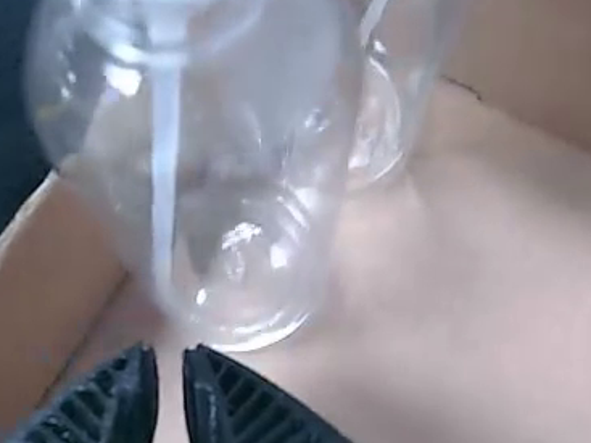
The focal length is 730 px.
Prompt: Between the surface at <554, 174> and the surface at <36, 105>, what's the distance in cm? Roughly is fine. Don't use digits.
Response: twelve centimetres

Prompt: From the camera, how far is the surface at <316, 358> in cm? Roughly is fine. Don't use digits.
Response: sixteen centimetres

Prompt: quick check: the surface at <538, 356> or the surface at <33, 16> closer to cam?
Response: the surface at <538, 356>

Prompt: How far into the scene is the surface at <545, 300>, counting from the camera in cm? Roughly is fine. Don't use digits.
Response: seventeen centimetres

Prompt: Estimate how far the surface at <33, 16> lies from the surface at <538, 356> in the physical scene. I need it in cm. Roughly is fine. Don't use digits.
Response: fifteen centimetres

